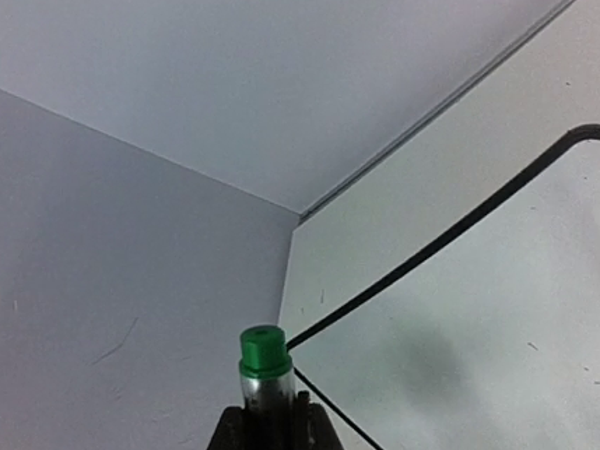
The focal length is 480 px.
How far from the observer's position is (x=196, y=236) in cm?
90.6

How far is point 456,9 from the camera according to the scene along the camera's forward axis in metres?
0.538

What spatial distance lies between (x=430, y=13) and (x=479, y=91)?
11.8 centimetres

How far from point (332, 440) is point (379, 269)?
584 mm

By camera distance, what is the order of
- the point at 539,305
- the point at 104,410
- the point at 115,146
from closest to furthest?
the point at 539,305 < the point at 104,410 < the point at 115,146

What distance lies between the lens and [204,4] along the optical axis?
587 millimetres

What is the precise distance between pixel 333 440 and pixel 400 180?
630mm

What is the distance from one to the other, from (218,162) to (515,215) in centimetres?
75.9

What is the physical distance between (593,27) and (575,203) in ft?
1.164

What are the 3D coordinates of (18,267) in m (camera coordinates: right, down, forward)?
(-0.471, 0.080, 0.716)

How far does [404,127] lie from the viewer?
2.455 feet

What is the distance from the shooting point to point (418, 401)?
31.7 cm

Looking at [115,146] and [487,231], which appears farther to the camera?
[115,146]

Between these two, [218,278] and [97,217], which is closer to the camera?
[97,217]

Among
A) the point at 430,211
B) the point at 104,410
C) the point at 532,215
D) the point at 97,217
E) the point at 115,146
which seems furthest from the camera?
the point at 115,146

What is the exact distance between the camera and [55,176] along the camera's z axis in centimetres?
80.5

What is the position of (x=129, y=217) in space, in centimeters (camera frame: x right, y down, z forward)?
(-31.5, -1.2, 85.3)

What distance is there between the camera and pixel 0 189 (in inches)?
29.24

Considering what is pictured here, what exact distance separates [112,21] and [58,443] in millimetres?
660

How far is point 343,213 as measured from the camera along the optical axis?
0.817 metres

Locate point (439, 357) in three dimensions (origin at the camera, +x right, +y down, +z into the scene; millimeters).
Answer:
(87, 83, 285)

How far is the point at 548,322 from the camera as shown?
231mm
